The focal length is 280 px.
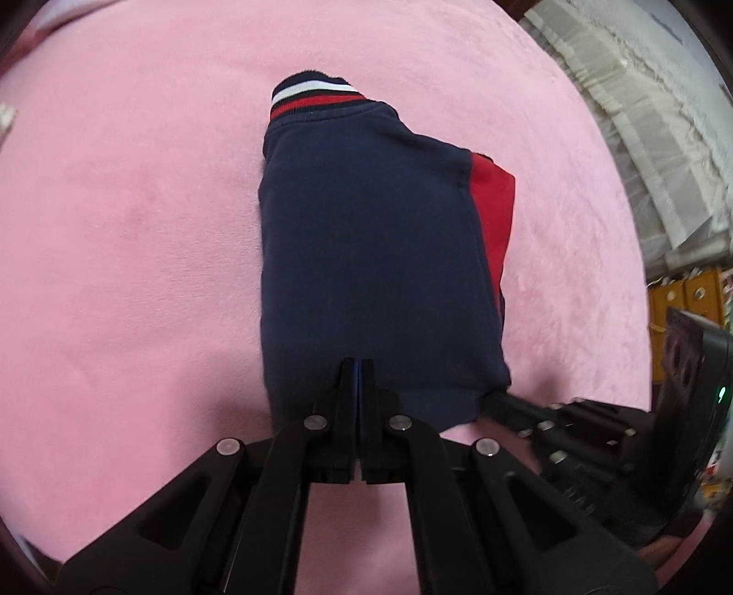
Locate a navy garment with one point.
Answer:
[367, 256]

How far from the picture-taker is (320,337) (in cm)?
13.6

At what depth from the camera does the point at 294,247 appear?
0.449 feet

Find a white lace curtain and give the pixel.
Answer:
(642, 137)

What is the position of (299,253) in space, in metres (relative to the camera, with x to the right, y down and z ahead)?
(-0.031, -0.022, 0.137)

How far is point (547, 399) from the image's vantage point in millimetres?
194

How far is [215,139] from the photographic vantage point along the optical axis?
6.01 inches

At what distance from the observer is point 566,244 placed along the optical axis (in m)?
0.212

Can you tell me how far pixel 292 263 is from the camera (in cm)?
13.6

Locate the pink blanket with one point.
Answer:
(128,229)

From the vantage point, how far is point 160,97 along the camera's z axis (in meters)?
0.147

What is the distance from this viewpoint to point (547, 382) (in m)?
0.197
